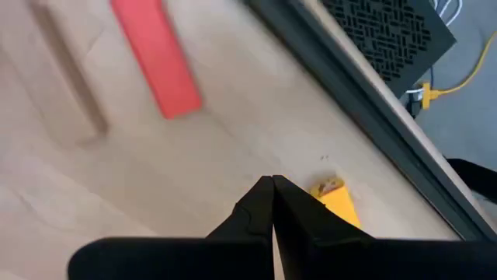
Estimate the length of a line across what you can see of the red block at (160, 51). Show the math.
Actual size ≈ 2.3 cm
Endpoints: (139, 62), (179, 43)
Size in pixels = √((179 − 139)² + (62 − 43)²) = 44 px
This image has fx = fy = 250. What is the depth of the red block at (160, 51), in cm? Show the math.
Distance from the camera = focal length × actual size ÷ size in pixels = 250 × 2.3 ÷ 44 = 13.1 cm
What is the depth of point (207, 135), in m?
0.16
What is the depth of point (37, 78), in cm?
13.7
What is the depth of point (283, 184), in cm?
9.3
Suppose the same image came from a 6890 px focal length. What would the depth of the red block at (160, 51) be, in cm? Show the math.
Distance from the camera = focal length × actual size ÷ size in pixels = 6890 × 2.3 ÷ 44 = 360.2 cm
